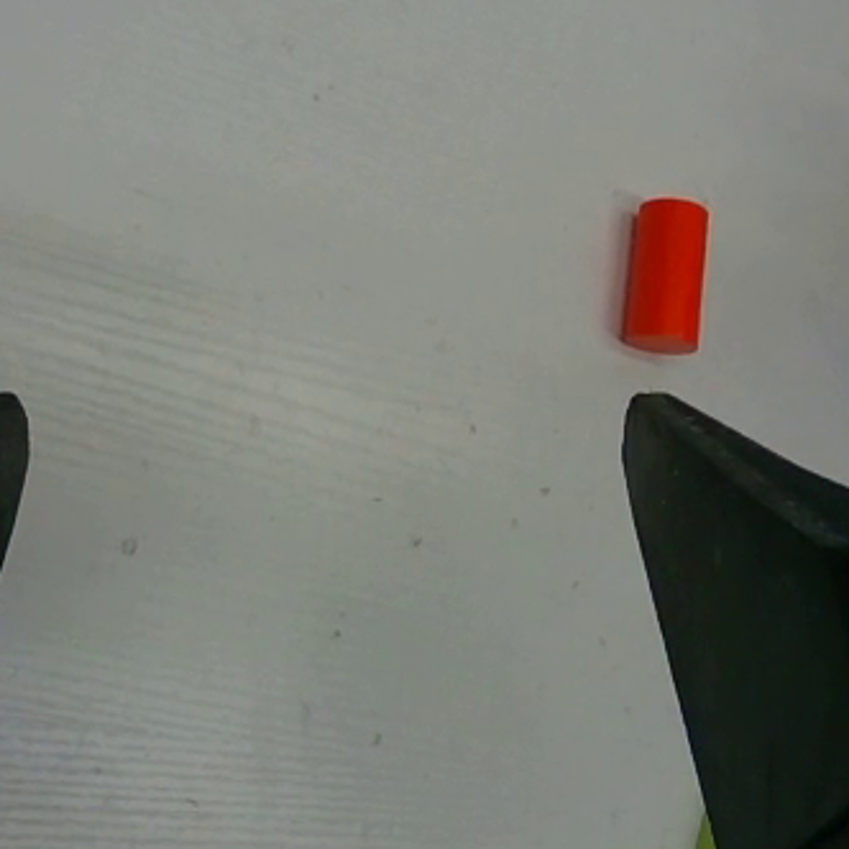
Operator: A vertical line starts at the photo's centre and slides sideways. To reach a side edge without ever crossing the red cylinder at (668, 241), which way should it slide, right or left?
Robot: left
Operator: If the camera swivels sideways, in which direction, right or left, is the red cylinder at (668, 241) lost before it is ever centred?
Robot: left
